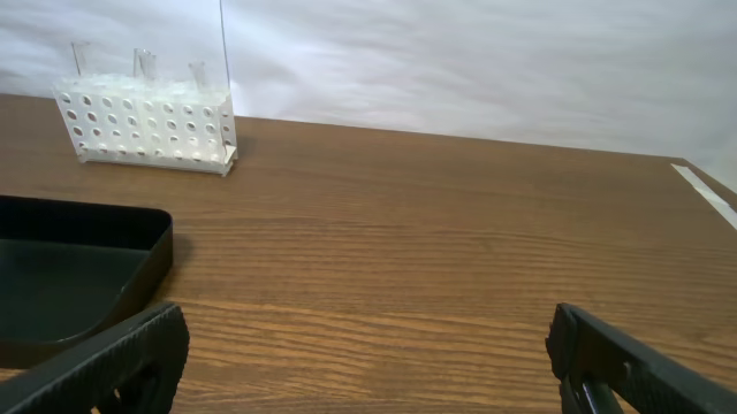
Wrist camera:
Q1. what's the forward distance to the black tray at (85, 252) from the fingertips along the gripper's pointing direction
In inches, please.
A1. It's 7.7 inches.

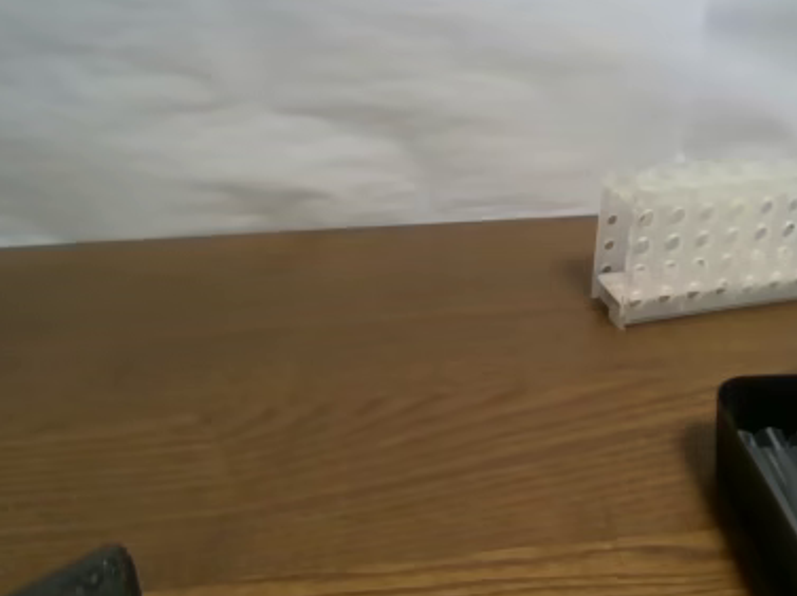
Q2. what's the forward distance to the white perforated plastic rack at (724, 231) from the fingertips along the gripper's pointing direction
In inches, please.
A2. It's 15.1 inches.

